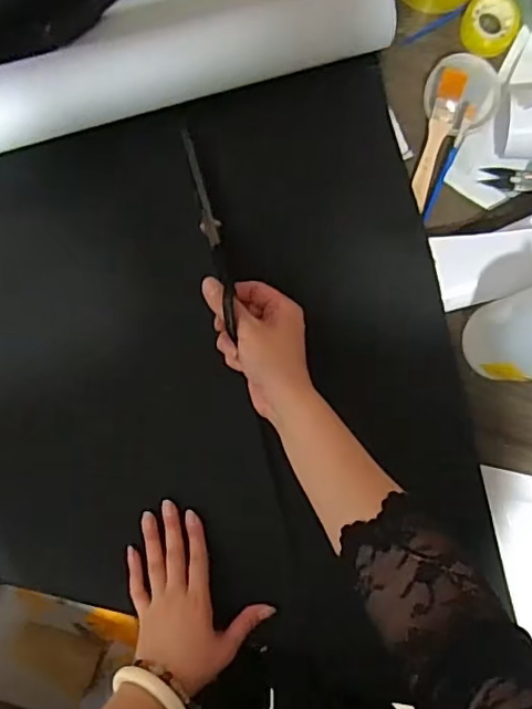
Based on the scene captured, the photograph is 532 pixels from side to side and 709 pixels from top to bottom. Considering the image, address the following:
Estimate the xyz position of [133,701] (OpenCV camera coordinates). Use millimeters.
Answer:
(-108, 284, 490)

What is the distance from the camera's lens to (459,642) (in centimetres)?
38.8

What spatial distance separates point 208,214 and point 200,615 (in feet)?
1.205

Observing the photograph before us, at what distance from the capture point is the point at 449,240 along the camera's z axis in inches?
23.08

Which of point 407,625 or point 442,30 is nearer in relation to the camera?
point 407,625

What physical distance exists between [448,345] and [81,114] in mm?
408

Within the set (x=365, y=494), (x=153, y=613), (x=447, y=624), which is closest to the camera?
(x=447, y=624)

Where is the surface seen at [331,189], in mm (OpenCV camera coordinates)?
(62, -151, 603)

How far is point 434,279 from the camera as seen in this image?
23.14 inches

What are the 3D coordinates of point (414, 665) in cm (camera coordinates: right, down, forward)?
(10.0, 20.9, 39.6)

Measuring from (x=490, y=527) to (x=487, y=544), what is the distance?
1.8 centimetres

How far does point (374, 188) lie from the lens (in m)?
0.593

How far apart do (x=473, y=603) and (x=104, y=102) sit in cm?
54.2

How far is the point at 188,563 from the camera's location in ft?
1.921

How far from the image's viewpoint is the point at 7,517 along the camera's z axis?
0.622 metres

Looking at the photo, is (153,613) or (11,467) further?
(11,467)

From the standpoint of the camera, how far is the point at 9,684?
51.48 inches

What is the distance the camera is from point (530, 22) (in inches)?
24.71

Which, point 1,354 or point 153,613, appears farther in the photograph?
point 1,354

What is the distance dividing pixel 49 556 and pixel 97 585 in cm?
5.6

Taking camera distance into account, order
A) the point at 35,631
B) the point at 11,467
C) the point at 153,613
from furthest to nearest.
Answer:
the point at 35,631
the point at 11,467
the point at 153,613

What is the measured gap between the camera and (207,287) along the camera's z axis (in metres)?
0.541

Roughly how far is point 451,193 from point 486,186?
3.4cm
